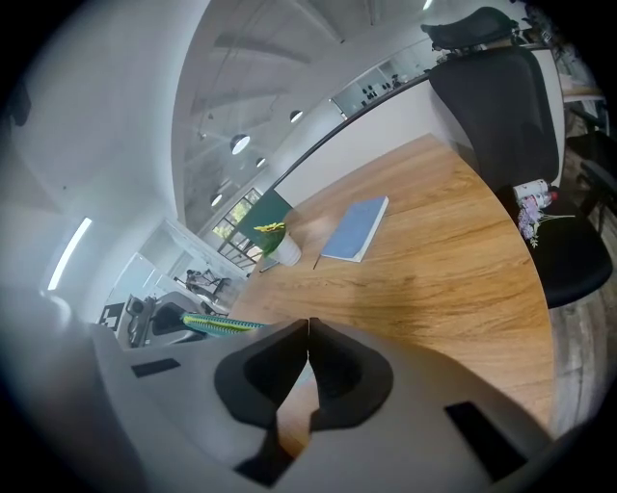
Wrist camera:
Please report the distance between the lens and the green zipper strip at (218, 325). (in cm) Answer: about 12 centimetres
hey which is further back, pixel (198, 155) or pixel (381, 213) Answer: pixel (198, 155)
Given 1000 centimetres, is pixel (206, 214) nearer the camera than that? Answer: yes
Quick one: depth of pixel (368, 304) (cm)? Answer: about 24 centimetres
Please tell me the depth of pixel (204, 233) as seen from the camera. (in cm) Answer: about 406 centimetres
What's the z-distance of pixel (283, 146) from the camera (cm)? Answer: about 514 centimetres
